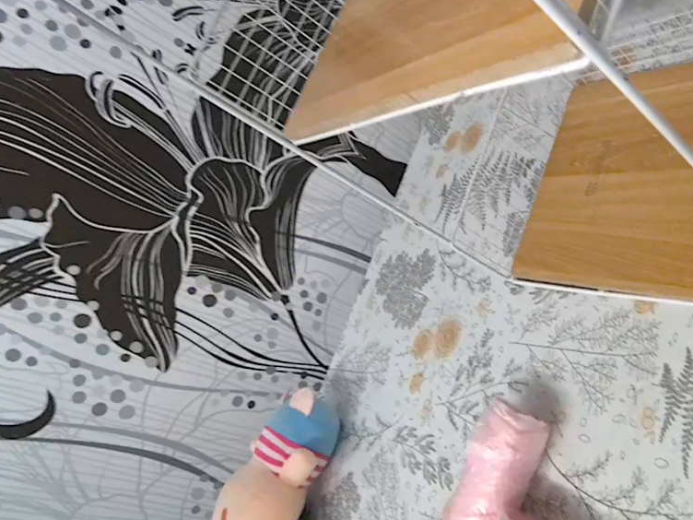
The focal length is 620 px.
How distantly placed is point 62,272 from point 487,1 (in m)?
0.612

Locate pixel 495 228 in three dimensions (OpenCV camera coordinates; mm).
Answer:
(154, -30, 615)

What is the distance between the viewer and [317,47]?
2.759 ft

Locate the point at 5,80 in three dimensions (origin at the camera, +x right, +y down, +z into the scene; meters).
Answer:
(-0.325, -0.170, 0.713)

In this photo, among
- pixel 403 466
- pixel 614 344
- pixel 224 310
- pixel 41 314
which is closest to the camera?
pixel 614 344

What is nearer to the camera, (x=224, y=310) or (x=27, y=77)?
(x=27, y=77)

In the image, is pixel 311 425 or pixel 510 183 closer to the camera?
pixel 510 183

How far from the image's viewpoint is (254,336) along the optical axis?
840 mm

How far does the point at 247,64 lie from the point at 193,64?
6.2cm

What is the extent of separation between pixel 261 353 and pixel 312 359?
0.070m

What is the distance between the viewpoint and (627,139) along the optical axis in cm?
47.4

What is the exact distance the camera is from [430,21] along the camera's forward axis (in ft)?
0.993

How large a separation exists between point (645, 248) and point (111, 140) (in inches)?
22.94

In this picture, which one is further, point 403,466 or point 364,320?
point 364,320

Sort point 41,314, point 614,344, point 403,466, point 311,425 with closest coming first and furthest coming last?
point 614,344 → point 403,466 → point 311,425 → point 41,314

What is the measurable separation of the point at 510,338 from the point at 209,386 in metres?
0.422

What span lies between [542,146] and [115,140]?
467mm

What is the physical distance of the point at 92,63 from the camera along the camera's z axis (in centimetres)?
74.1

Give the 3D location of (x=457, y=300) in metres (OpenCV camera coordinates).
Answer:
(0.116, 0.038, 0.627)

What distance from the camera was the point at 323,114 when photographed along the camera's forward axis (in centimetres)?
39.3

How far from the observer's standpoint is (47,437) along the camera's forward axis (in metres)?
0.760

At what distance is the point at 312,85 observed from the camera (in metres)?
0.437

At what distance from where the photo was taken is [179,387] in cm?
80.9
